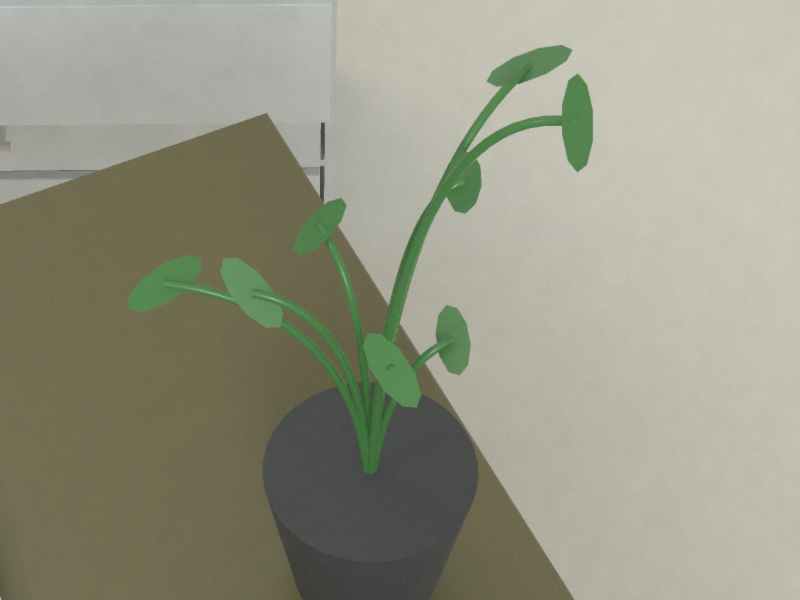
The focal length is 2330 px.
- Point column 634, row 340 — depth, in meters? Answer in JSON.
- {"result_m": 2.43}
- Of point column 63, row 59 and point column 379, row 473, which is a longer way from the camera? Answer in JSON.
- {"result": "point column 63, row 59"}
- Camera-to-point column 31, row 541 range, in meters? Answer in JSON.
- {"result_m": 1.16}
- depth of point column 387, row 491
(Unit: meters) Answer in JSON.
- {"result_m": 1.08}
